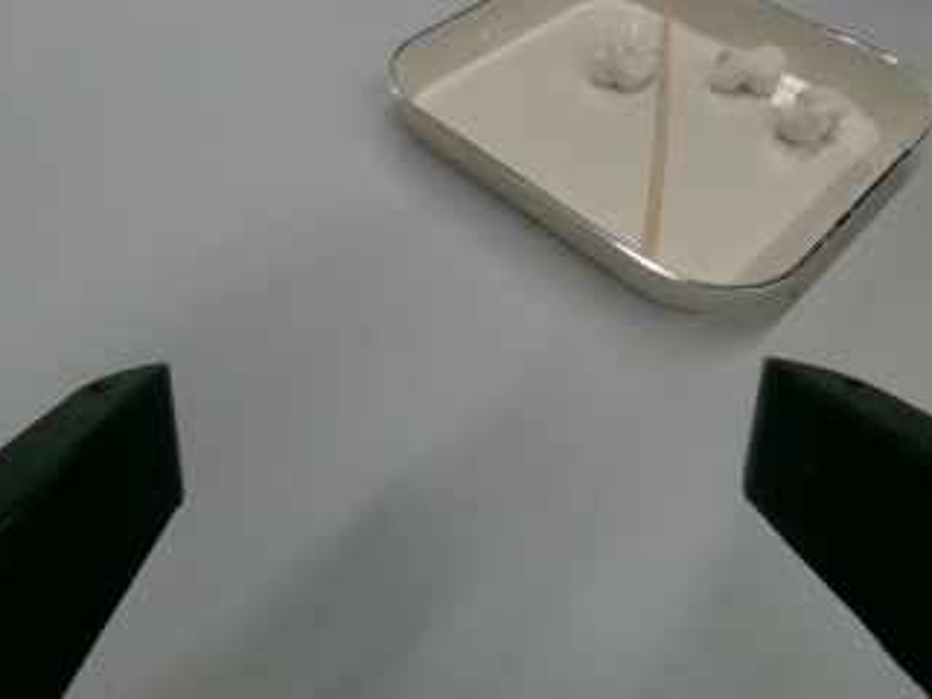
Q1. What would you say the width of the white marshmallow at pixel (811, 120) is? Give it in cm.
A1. Looks like 2.2 cm.

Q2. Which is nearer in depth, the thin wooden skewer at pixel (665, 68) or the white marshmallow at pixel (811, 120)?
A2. The white marshmallow is closer.

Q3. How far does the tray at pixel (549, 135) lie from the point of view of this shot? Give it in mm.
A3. 226 mm.

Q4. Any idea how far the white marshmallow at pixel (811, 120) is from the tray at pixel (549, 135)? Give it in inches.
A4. Just about 3.4 in.

